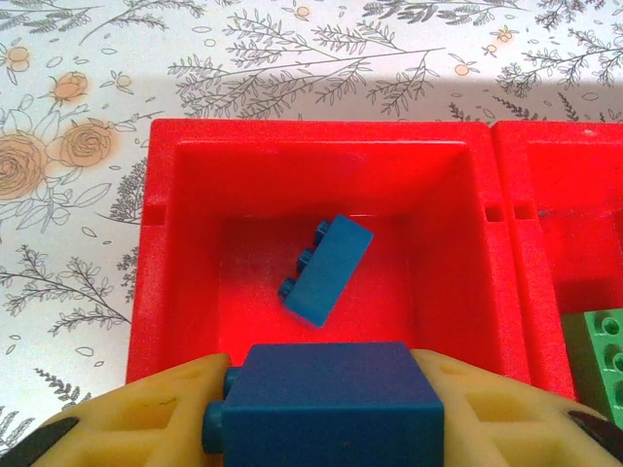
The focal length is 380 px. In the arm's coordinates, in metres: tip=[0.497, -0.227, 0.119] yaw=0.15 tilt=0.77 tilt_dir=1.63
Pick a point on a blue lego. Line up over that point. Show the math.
Blue lego: pixel (304, 404)
Spot straight below the gripper: (322, 372)
Gap right in the picture ≈ -0.006 m
Gap up in the picture ≈ -0.004 m
Picture right, in the arm's axes = (cos(yaw), sin(yaw)) = (cos(0.15), sin(0.15)) = (0.989, 0.149)
Picture up, in the arm's axes = (-sin(yaw), cos(yaw)) = (-0.149, 0.989)
Move = gap right * picture right + gap up * picture up = -0.006 * (0.989, 0.149) + (-0.004) * (-0.149, 0.989) = (-0.005, -0.005) m
New position = tip + move = (0.497, -0.227) + (-0.005, -0.005) = (0.492, -0.232) m
Distance to move = sqrt((-0.005)^2 + (-0.005)^2) = 0.007 m
Lined up to begin with (within 0.02 m)? 0.007 < 0.02, so yes
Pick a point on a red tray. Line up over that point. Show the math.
Red tray: pixel (238, 195)
Spot straight below the gripper: (322, 372)
Gap right in the picture ≈ -0.030 m
Gap up in the picture ≈ 0.071 m
Picture right, in the arm's axes = (cos(yaw), sin(yaw)) = (cos(0.15), sin(0.15)) = (0.989, 0.149)
Picture up, in the arm's axes = (-sin(yaw), cos(yaw)) = (-0.149, 0.989)
Move = gap right * picture right + gap up * picture up = -0.030 * (0.989, 0.149) + 0.071 * (-0.149, 0.989) = (-0.040, 0.066) m
New position = tip + move = (0.497, -0.227) + (-0.040, 0.066) = (0.457, -0.161) m
Distance to move = sqrt((-0.040)^2 + 0.066^2) = 0.077 m
Lined up to begin with (within 0.02 m)? 0.077 >= 0.02, so no
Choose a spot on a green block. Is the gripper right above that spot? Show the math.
Green block: pixel (594, 333)
Spot straight below the gripper: (322, 372)
Gap right in the picture ≈ 0.135 m
Gap up in the picture ≈ 0.012 m
Picture right, in the arm's axes = (cos(yaw), sin(yaw)) = (cos(0.15), sin(0.15)) = (0.989, 0.149)
Picture up, in the arm's axes = (-sin(yaw), cos(yaw)) = (-0.149, 0.989)
Move = gap right * picture right + gap up * picture up = 0.135 * (0.989, 0.149) + 0.012 * (-0.149, 0.989) = (0.132, 0.032) m
New position = tip + move = (0.497, -0.227) + (0.132, 0.032) = (0.629, -0.195) m
Distance to move = sqrt(0.132^2 + 0.032^2) = 0.136 m
Lined up (within 0.02 m)? 0.136 >= 0.02, so no
